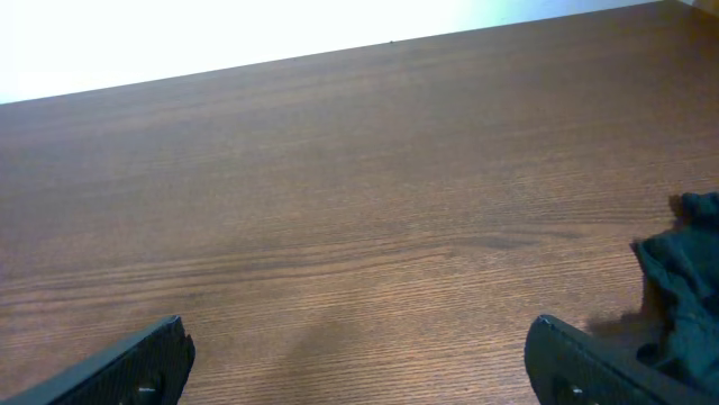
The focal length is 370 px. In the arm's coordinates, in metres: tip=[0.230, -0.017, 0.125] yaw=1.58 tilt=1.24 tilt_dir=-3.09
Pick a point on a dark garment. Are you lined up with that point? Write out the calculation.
Dark garment: pixel (685, 280)
Going straight down, the gripper lands: below the image
Gap right in the image ≈ 0.196 m
Gap up in the image ≈ 0.088 m
Image right, in the arm's axes = (cos(yaw), sin(yaw)) = (cos(1.58), sin(1.58)) = (-0.009, 1.000)
Image up, in the arm's axes = (-sin(yaw), cos(yaw)) = (-1.000, -0.009)
Move = gap right · image right + gap up · image up = 0.196 · (-0.009, 1.000) + 0.088 · (-1.000, -0.009) = (-0.090, 0.195) m
Goal = tip + move = (0.230, -0.017) + (-0.090, 0.195) = (0.140, 0.178) m
Distance to move = √((-0.090)² + 0.195²) = 0.215 m
Lined up (within 0.02 m)? 0.215 ≥ 0.02, so no
